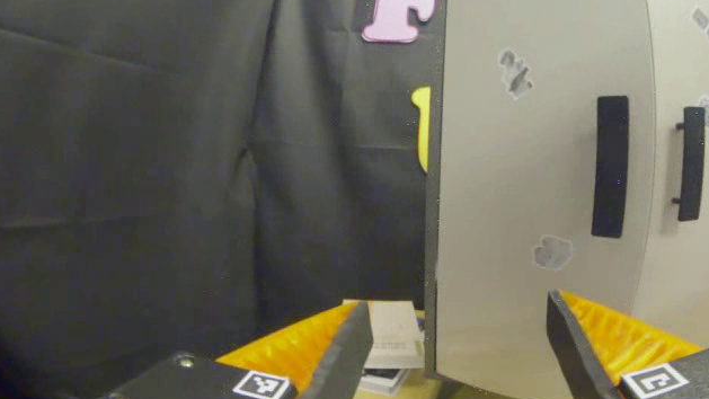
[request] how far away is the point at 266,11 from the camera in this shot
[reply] 40.5 inches
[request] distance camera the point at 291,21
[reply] 40.3 inches
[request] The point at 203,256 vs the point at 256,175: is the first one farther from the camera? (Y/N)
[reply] N
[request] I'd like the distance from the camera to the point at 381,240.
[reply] 39.3 inches
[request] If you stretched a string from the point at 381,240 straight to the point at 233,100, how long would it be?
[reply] 23.9 inches
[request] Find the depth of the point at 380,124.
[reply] 39.2 inches
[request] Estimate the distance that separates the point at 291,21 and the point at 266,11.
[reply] 4.3 inches
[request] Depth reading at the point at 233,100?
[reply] 38.0 inches
